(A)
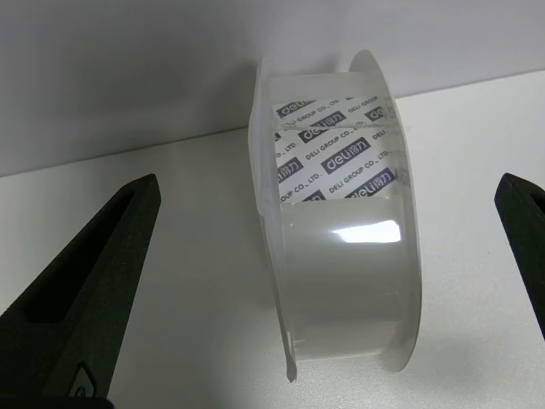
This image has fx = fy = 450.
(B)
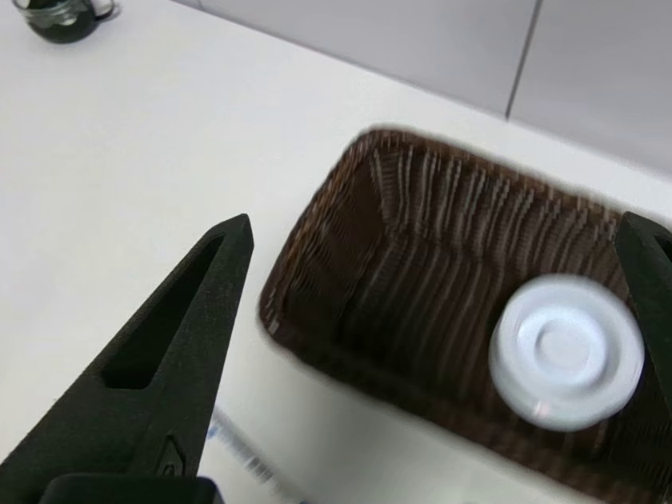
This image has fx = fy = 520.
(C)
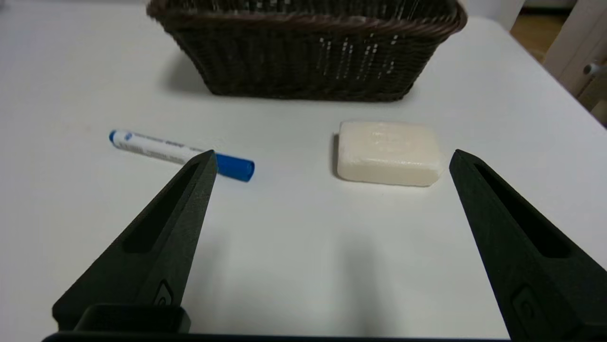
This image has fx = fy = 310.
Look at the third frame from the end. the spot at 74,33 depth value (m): 0.136
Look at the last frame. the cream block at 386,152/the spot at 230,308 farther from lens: cream block at 386,152
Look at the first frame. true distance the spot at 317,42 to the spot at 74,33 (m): 0.084
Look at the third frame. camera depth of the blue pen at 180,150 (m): 0.276
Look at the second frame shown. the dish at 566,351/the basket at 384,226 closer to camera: dish
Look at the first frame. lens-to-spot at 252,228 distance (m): 0.215
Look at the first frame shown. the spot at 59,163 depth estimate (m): 0.222
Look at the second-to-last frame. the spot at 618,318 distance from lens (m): 0.407
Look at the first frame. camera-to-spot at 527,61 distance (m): 0.222
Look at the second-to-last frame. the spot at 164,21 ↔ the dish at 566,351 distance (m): 0.607
